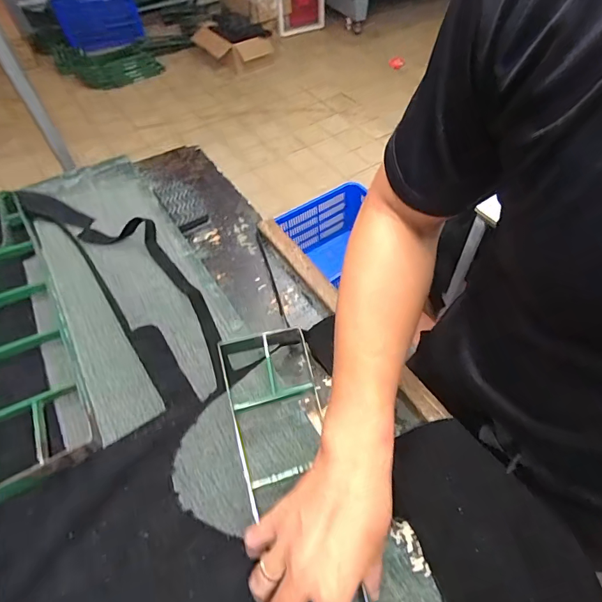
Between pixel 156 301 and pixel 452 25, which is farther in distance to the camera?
pixel 156 301

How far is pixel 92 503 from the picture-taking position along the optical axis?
44.5 cm

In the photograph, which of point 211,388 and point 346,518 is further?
point 211,388

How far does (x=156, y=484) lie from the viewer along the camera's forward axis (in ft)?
1.495

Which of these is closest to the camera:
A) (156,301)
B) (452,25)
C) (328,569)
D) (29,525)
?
(452,25)

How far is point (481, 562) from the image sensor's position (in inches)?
16.54

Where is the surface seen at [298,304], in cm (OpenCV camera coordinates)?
(0.0, 0.0, 60.3)

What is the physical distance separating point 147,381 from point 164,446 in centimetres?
8.7

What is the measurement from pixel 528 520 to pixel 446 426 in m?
0.119

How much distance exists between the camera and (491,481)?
0.452 meters

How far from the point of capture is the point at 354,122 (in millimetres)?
2585

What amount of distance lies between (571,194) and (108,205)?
706mm

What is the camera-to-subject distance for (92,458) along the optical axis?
0.472 meters

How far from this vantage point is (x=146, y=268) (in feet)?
2.058

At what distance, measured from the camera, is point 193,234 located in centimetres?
69.1

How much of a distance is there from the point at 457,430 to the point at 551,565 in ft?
0.476

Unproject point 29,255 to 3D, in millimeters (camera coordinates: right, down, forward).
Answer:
(-394, -72, 633)

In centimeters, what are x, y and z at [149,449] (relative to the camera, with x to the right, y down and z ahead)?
(-16.1, 15.7, 47.8)

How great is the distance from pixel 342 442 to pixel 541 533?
264mm

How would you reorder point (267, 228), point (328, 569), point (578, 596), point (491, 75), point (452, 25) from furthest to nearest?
1. point (267, 228)
2. point (578, 596)
3. point (328, 569)
4. point (452, 25)
5. point (491, 75)

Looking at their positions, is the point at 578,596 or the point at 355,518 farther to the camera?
the point at 578,596

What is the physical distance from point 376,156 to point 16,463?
2.327 meters

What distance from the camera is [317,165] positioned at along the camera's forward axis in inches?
95.58
